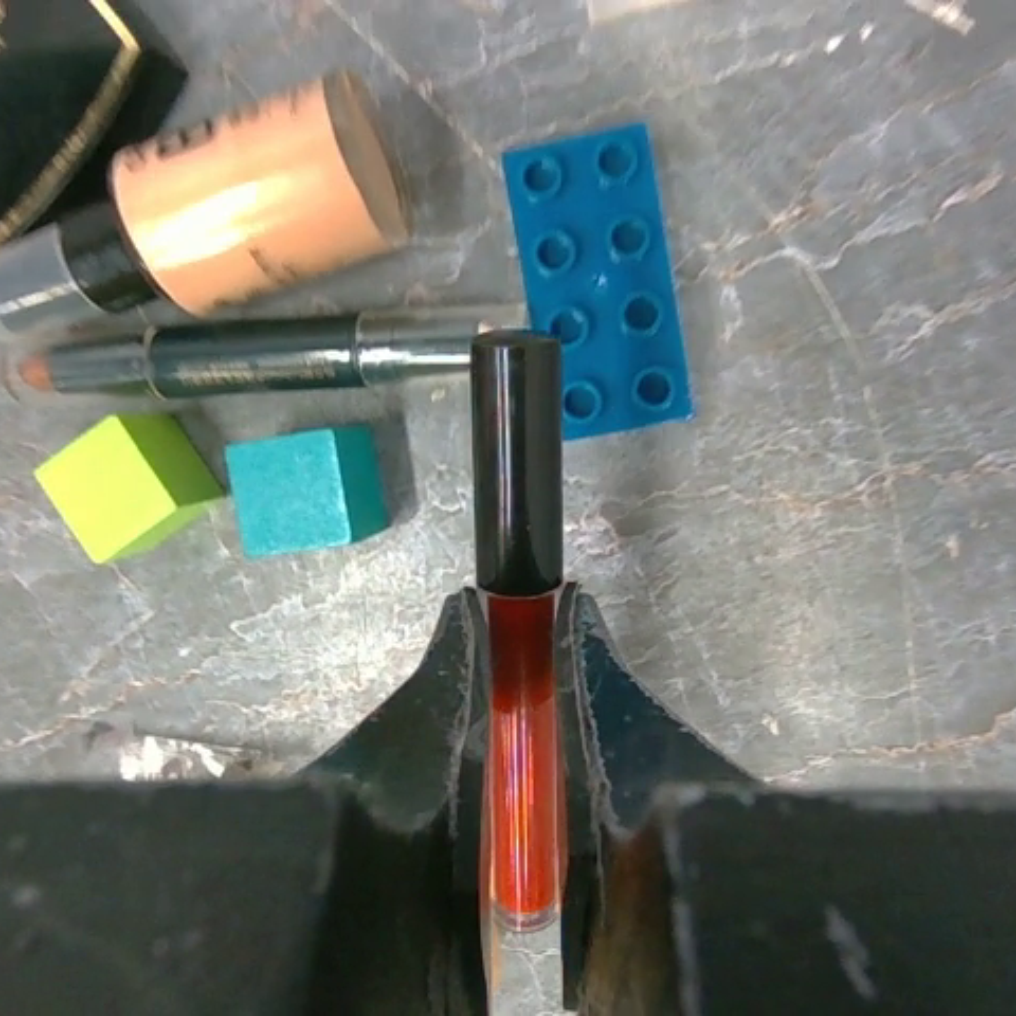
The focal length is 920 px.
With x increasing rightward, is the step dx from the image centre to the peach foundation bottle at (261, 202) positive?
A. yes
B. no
B
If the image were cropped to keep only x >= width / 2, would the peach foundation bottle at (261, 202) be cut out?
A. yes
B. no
A
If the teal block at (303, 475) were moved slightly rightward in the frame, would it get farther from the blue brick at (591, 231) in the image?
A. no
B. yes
A
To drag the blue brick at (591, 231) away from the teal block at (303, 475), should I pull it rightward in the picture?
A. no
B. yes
B
